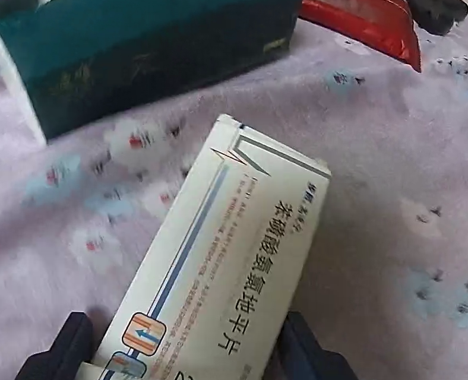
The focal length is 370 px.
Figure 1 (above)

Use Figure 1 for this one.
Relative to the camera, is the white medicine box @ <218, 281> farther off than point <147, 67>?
no
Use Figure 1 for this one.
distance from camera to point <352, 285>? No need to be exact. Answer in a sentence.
The distance between the lens and point <352, 285> is 14 cm.
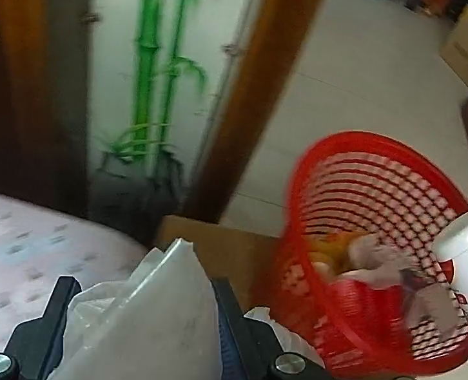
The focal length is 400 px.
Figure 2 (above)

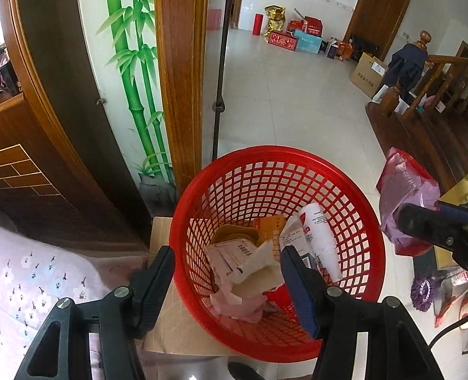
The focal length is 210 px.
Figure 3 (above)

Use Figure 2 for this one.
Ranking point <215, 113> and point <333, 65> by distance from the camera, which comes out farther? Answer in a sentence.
Given point <215, 113> and point <333, 65>, the farther one from the lens is point <333, 65>.
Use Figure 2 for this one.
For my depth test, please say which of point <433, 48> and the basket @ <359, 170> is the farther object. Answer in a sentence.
Of the pair point <433, 48> and the basket @ <359, 170>, the one farther out is point <433, 48>.
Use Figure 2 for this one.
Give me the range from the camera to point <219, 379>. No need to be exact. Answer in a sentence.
Point <219, 379> appears at a camera distance of 9 cm.
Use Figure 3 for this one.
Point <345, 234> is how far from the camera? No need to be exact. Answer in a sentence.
Point <345, 234> appears at a camera distance of 23 cm.
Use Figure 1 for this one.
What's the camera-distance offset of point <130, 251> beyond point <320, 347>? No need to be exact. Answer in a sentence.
From the viewpoint, point <130, 251> is farther than point <320, 347> by approximately 3 cm.
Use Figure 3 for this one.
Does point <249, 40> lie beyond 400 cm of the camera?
no
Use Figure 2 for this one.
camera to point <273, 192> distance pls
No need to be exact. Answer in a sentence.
The depth at point <273, 192> is 133 cm.
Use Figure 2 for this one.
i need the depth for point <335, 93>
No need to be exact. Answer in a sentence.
The distance between the lens and point <335, 93> is 181 cm.
